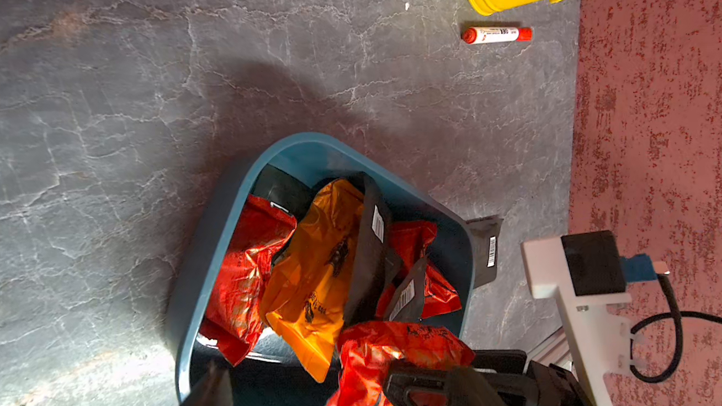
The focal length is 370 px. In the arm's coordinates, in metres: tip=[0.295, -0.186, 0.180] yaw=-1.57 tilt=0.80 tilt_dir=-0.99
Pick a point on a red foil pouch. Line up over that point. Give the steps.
Red foil pouch: pixel (264, 228)
Spot straight below the gripper: (155, 254)
Gap right in the picture ≈ 0.048 m
Gap up in the picture ≈ 0.015 m
Picture right, in the arm's axes = (cos(yaw), sin(yaw)) = (cos(-1.57), sin(-1.57)) = (0.001, -1.000)
Picture up, in the arm's axes = (-sin(yaw), cos(yaw)) = (1.000, 0.001)
Move = gap right * picture right + gap up * picture up = 0.048 * (0.001, -1.000) + 0.015 * (1.000, 0.001) = (0.015, -0.048) m
New position = tip + move = (0.295, -0.186) + (0.015, -0.048) = (0.310, -0.234) m
Length of the move = sqrt(0.015^2 + (-0.048)^2) = 0.050 m
Lined up before moving (within 0.02 m)? 0.050 >= 0.02, so no
